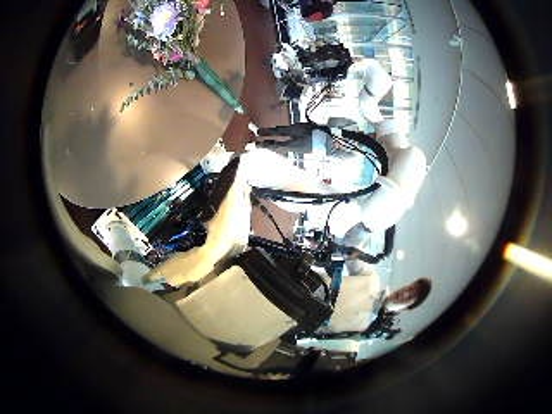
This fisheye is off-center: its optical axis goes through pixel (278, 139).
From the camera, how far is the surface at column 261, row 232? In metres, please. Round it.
approximately 2.10 metres
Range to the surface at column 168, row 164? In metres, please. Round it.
approximately 0.27 metres
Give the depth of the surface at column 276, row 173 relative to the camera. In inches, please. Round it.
approximately 11 inches
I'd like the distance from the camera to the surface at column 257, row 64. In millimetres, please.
approximately 1980 millimetres
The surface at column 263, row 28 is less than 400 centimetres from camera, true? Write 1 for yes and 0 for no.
1
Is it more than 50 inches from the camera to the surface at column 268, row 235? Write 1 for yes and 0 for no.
1
